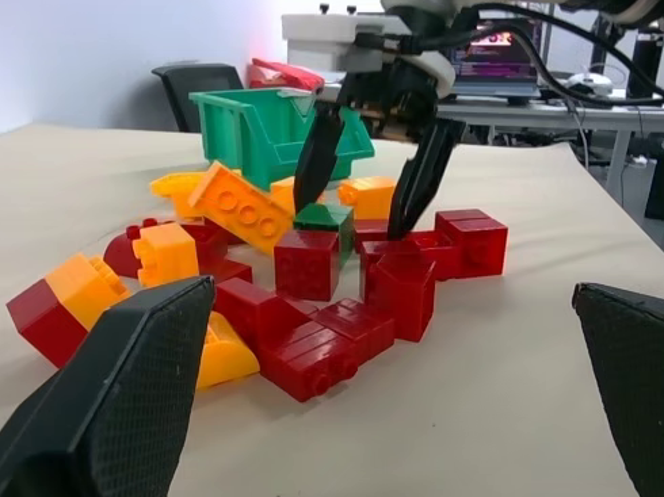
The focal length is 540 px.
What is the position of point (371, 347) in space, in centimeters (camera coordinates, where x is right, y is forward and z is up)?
(1.9, 25.4, -4.7)

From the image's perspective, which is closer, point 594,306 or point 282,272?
point 594,306

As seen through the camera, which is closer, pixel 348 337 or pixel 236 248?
pixel 348 337

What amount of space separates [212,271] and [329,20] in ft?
0.51

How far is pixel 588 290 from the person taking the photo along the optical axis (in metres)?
0.10

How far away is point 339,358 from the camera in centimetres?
23.3

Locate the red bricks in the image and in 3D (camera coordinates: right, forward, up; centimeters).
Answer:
(310, 263), at (-1.2, 30.3, -0.9)

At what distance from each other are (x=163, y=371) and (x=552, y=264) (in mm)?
358

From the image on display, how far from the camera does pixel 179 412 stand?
3.38 inches

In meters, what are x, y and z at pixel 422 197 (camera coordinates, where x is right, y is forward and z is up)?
(0.055, 0.323, 0.031)

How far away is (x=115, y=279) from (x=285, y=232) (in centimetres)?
10.6

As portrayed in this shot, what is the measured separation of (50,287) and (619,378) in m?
0.24

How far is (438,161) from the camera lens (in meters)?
0.33

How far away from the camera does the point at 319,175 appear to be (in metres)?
0.35

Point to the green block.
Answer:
(327, 218)

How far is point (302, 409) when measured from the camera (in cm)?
22.5

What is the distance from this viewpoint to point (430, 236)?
1.166ft

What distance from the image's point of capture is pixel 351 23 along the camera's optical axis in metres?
0.28

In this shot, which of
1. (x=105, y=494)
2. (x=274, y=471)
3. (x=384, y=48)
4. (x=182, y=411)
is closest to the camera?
(x=105, y=494)
